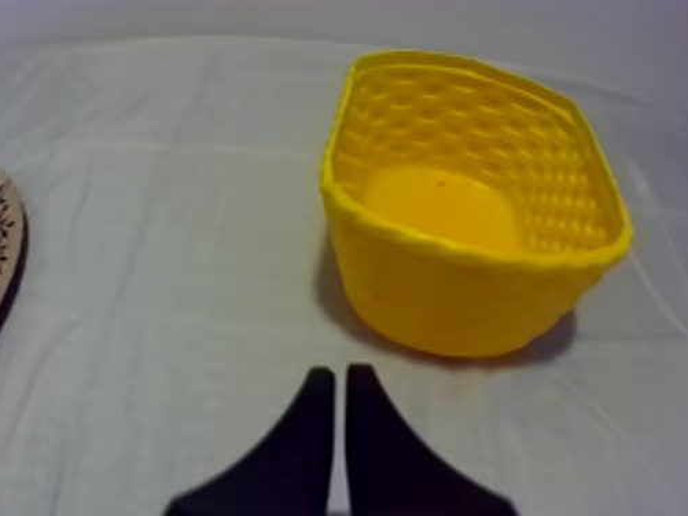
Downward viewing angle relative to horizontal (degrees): 46
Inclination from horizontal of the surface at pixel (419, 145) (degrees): 79
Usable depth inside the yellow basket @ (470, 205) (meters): 0.100
